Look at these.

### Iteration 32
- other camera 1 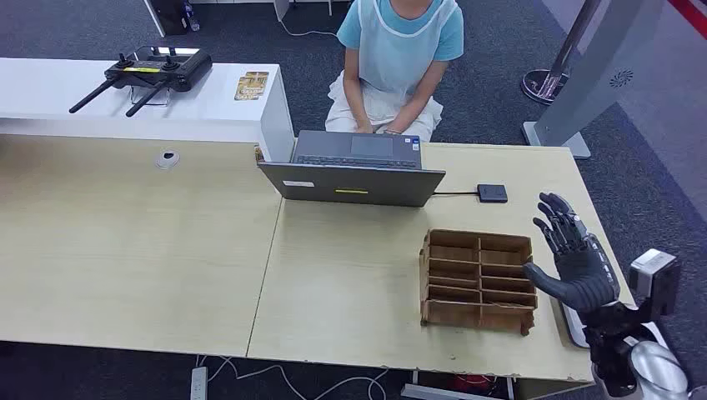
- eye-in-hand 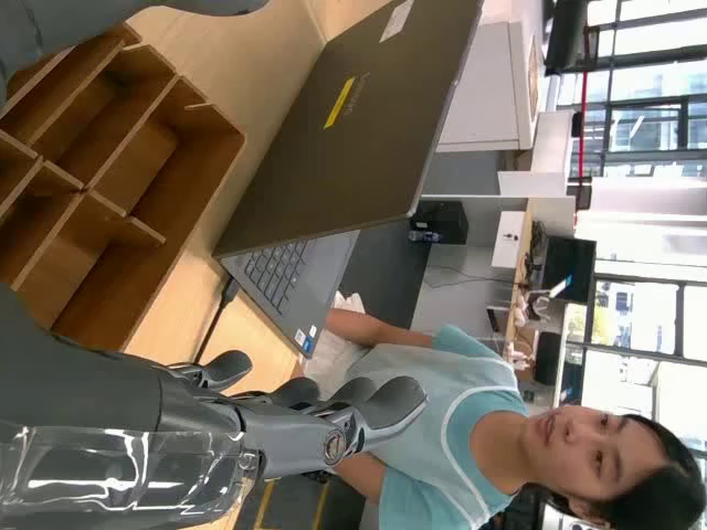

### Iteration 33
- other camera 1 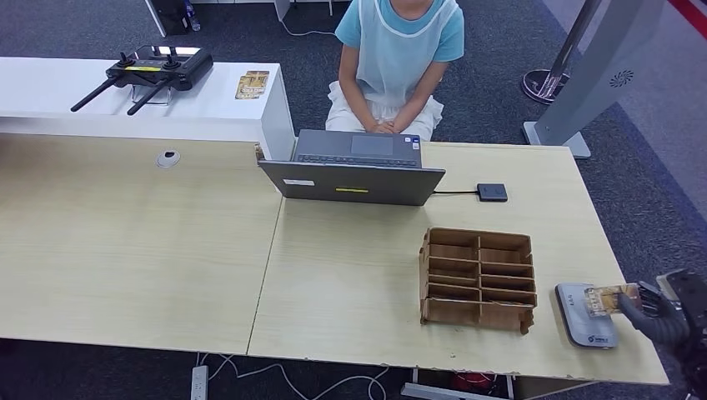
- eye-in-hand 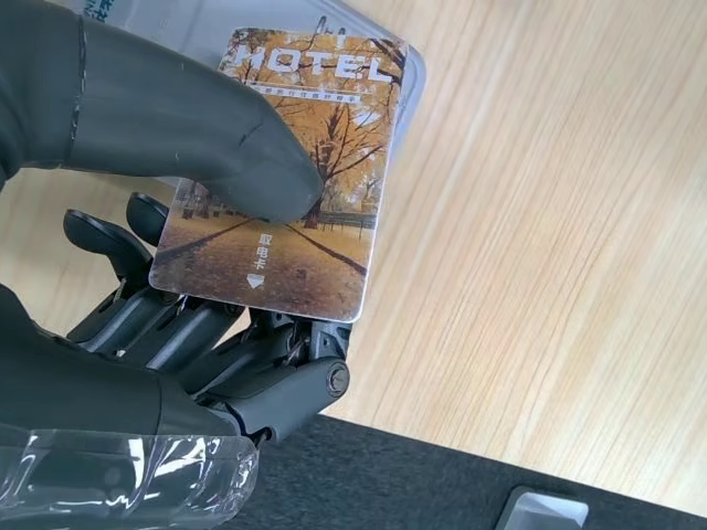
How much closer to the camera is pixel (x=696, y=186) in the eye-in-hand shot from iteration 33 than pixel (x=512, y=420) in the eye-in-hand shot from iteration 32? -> 0.55 meters
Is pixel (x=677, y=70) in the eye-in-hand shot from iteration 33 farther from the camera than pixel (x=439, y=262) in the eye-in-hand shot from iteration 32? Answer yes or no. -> no
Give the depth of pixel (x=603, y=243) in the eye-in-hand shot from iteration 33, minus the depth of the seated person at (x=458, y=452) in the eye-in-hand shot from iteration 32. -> -0.56 meters
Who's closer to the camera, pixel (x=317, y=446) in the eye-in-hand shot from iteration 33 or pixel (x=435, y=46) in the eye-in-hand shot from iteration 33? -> pixel (x=435, y=46) in the eye-in-hand shot from iteration 33
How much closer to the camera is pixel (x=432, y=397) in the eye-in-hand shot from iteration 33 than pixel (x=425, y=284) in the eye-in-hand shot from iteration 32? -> 2.85 meters
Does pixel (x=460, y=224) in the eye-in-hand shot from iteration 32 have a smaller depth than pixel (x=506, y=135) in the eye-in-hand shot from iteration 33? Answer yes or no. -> no
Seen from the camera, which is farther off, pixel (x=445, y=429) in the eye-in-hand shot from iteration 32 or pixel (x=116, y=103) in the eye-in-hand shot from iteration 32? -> pixel (x=445, y=429) in the eye-in-hand shot from iteration 32
